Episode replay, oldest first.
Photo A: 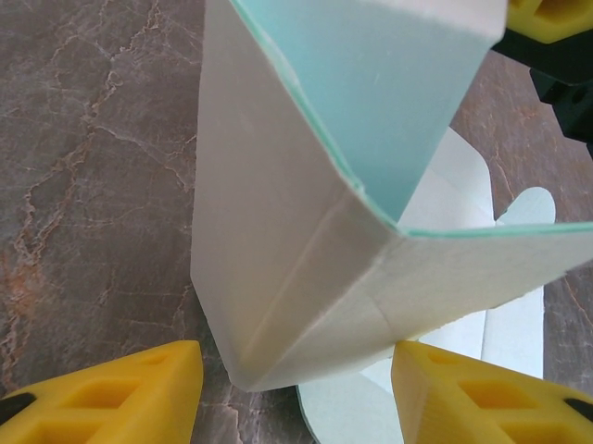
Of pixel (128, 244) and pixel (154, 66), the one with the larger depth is pixel (154, 66).
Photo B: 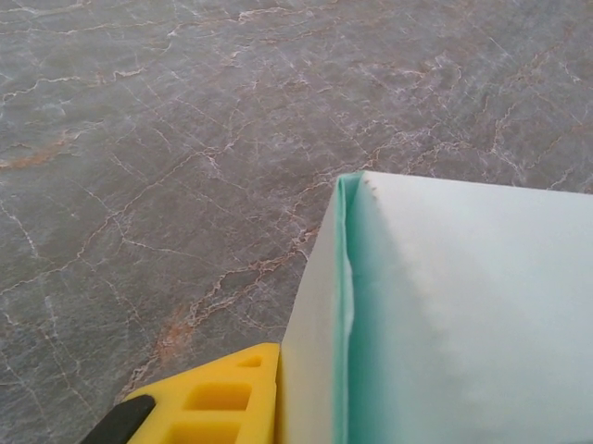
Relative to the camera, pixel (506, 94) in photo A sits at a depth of 35.7 cm.
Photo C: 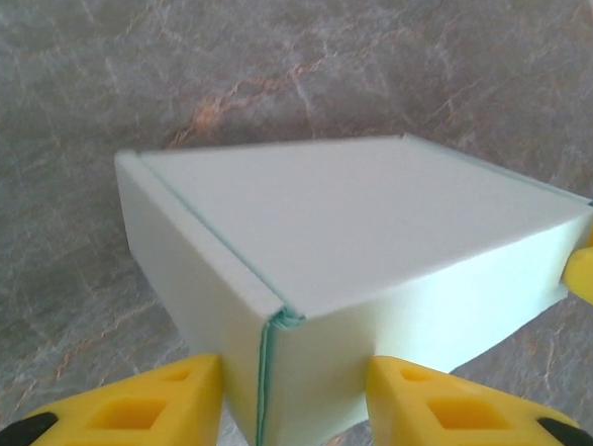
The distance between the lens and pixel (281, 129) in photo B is 19.3 cm.
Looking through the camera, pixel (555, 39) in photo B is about 32.0 cm away.
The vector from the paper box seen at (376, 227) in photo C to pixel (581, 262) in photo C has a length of 9.2 cm.
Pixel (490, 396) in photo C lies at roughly 7.0 cm from the camera.
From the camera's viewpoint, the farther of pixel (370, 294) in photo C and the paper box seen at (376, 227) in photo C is the paper box seen at (376, 227) in photo C.
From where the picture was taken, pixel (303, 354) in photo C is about 7.6 cm away.
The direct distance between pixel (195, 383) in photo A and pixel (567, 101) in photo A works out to 15.1 cm.
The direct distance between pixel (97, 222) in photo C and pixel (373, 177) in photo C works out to 10.7 cm.
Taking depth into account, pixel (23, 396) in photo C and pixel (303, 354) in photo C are 11.4 cm apart.
